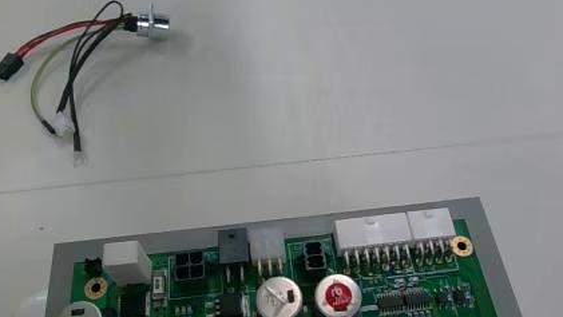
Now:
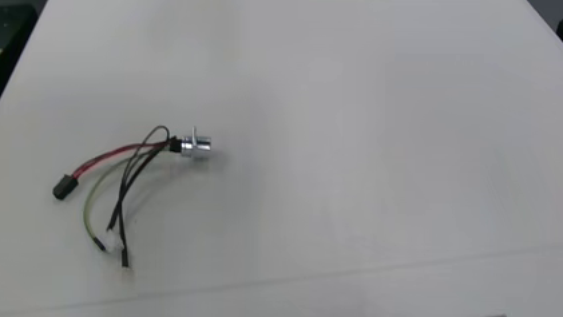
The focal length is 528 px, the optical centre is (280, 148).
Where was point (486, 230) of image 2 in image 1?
[455, 120]
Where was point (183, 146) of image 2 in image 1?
[139, 24]
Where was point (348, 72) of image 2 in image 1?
out of view
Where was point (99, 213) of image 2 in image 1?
[48, 94]
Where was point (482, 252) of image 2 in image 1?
[450, 141]
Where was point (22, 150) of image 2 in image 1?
out of view
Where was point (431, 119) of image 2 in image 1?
[406, 4]
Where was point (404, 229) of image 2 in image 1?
[372, 117]
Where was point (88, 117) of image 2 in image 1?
out of view
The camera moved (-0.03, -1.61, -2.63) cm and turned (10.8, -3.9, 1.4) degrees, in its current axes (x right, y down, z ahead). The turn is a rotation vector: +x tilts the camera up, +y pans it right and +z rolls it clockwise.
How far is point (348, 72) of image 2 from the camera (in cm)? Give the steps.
Same point in image 1: out of view, so can't triangulate
Depth ≈ 64.3 cm
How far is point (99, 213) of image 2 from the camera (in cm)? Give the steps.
Same point in image 1: (48, 94)
Lens distortion: small
Without the rotation = (48, 94) rotated by (-10.8, 3.9, -1.4) degrees = (90, 199)
Shift in y = 199 - 213 = -14 px
Pixels from centre = 199 - 148 = 51 px
Depth = (focal length · move down - pixels from centre · move ahead) / shift = (528 · (-1.61) - 51 · (-2.63)) / (-14) = (-850.08 - (-134.13)) / (-14) = -715.95 / (-14) = 51.1 cm
